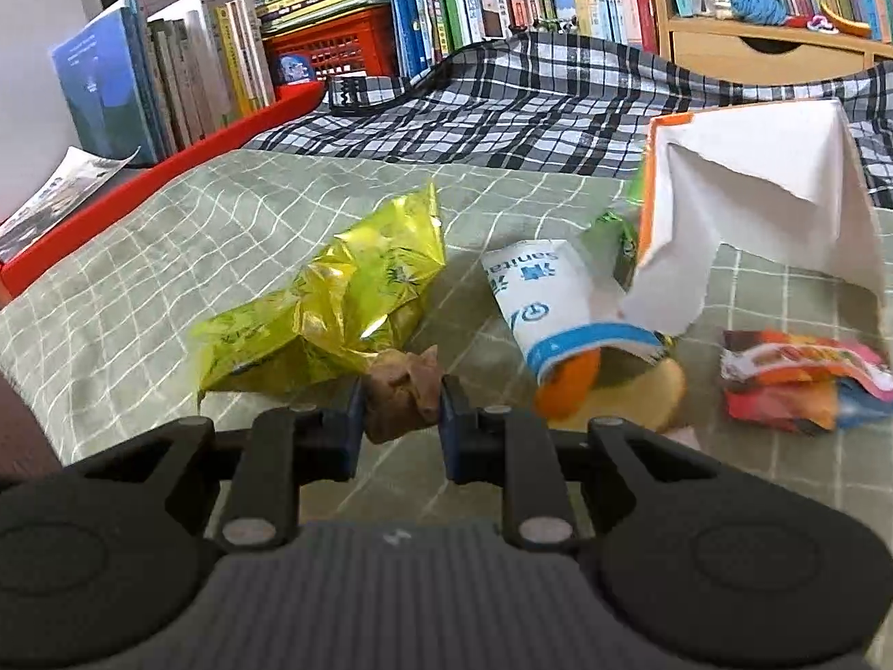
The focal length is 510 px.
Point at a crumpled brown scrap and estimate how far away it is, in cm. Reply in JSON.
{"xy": [402, 391], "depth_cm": 12.4}
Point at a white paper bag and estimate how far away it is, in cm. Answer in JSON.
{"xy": [760, 197], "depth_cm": 18.2}
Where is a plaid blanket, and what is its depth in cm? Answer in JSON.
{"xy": [542, 115], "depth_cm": 48.4}
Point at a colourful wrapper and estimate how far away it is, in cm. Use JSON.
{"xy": [808, 381], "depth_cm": 14.4}
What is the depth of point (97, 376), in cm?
28.7
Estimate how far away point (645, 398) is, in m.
0.17
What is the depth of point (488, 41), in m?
0.59
